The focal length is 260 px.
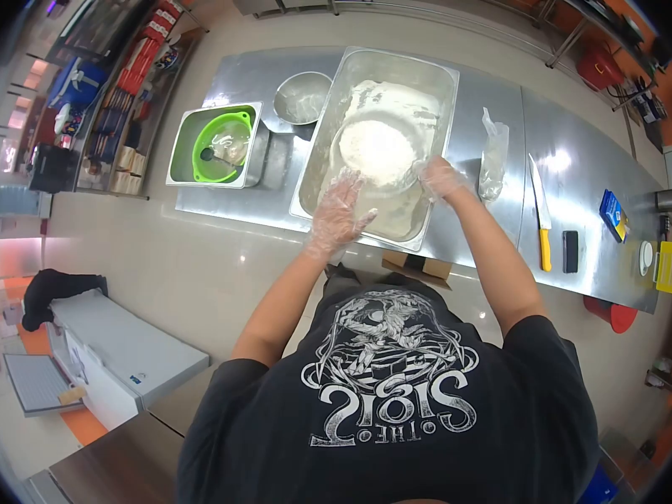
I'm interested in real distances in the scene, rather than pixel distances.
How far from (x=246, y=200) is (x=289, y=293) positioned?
445mm

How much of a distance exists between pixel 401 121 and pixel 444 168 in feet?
0.588

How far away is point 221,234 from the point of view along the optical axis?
183.1cm

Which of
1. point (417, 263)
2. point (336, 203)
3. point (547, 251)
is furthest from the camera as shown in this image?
point (417, 263)

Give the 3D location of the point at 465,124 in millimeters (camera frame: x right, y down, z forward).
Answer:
(408, -402, 661)

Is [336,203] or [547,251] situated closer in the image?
[336,203]

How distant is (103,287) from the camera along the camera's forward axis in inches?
78.67

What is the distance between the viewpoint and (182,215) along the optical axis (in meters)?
2.017

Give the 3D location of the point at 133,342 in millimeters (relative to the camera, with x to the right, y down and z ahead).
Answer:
(-1720, 761, 1584)

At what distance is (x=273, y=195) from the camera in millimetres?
796

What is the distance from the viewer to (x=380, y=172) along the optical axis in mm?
578

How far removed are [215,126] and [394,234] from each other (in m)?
0.662

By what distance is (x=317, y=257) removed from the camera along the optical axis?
21.13 inches

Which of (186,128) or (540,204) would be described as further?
(186,128)

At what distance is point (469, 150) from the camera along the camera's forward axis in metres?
0.674

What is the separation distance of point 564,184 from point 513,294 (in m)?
0.634

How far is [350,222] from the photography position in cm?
54.5

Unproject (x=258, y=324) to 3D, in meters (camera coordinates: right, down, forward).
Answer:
(-0.142, 0.133, 0.442)

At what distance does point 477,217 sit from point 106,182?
9.424ft

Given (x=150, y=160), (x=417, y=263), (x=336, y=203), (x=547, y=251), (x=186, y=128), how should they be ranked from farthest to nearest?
(x=150, y=160) > (x=417, y=263) > (x=186, y=128) > (x=547, y=251) > (x=336, y=203)

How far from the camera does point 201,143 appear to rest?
70.7 cm

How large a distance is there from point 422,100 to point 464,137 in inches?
6.87

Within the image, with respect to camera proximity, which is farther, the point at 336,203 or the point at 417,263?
the point at 417,263
